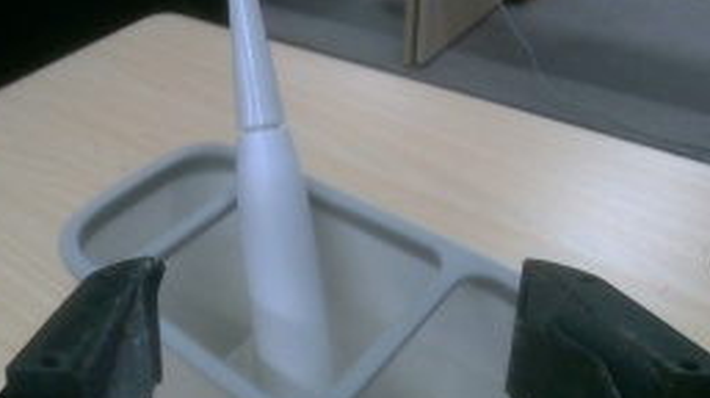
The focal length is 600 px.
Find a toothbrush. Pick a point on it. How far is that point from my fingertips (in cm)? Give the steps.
Where the fingertips would meet: pixel (328, 291), depth ≈ 11.2 cm
Toothbrush: pixel (277, 241), depth ≈ 18.6 cm
Ahead = object depth - fingertip depth = 18.6 - 11.2 = 7.4 cm
Right of the fingertips ≈ -1.0 cm
Down from the fingertips ≈ -1.1 cm
Total distance = sqrt(ahead^2 + right^2 + down^2) = sqrt(7.4^2 + (-1.0)^2 + (-1.1)^2) = 7.5 cm
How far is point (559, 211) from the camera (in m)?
0.34
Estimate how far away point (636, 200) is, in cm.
34.6
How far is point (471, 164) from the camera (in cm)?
38.4
